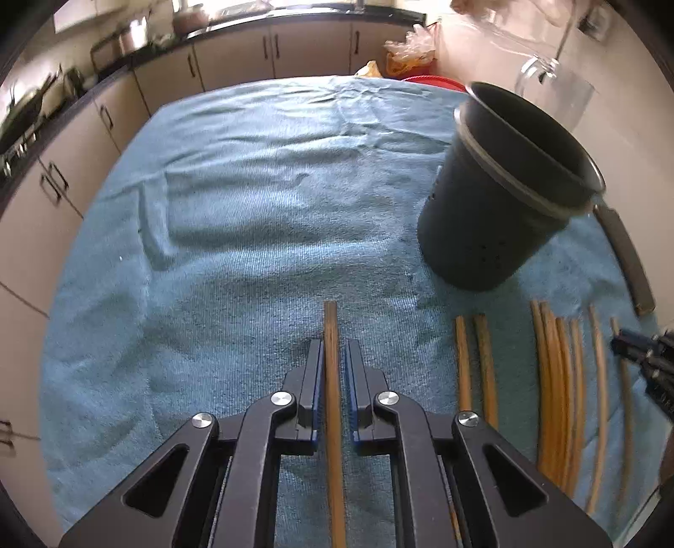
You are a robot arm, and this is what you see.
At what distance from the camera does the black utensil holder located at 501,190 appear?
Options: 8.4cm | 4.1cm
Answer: 8.4cm
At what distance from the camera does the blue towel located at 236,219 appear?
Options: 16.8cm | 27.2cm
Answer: 16.8cm
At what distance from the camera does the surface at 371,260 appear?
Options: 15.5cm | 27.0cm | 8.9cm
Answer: 15.5cm
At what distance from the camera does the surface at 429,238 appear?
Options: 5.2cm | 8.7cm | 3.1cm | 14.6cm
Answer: 14.6cm
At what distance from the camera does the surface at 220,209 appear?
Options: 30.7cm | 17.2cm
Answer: 17.2cm
